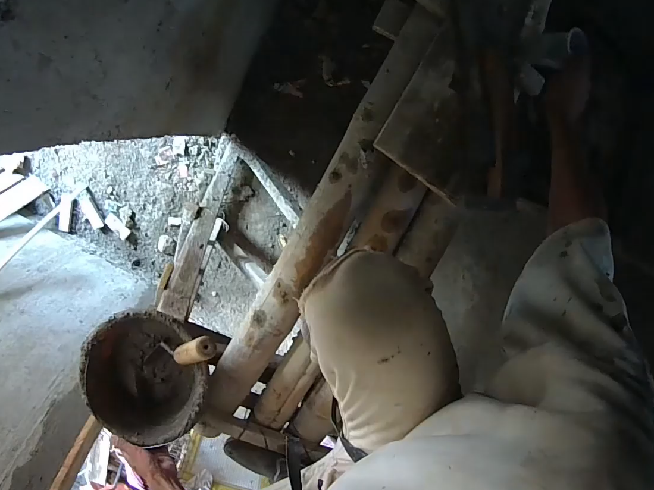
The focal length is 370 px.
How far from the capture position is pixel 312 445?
2.395 feet

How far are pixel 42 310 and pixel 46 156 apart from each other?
1241mm

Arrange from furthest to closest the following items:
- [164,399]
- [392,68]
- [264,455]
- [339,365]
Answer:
[264,455] → [164,399] → [392,68] → [339,365]

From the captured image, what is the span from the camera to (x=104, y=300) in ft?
5.11

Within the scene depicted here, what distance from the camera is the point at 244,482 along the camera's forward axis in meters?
2.19

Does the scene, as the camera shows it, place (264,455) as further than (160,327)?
Yes

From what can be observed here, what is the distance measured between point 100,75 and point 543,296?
1.916 feet

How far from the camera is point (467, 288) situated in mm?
1050

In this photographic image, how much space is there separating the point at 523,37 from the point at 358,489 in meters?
0.72

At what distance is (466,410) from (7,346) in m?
1.50

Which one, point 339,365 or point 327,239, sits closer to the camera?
point 339,365

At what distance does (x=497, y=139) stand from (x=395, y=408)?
1.311 ft

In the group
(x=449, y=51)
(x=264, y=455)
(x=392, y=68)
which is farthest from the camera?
(x=264, y=455)

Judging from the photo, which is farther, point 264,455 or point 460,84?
point 264,455

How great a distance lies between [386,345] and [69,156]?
7.984 feet

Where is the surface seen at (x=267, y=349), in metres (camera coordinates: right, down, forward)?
(-0.110, 0.198, 0.666)

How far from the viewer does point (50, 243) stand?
172.1 centimetres

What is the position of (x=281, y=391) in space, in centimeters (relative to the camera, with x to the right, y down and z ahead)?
(-8.9, 30.2, 70.8)

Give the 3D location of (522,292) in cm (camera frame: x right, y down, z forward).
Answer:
(19.7, 5.2, 33.1)

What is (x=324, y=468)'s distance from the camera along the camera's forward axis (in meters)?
0.49

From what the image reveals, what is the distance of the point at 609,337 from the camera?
20.4 cm

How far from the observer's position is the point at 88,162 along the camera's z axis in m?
1.92

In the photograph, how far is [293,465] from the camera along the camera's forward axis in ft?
1.67
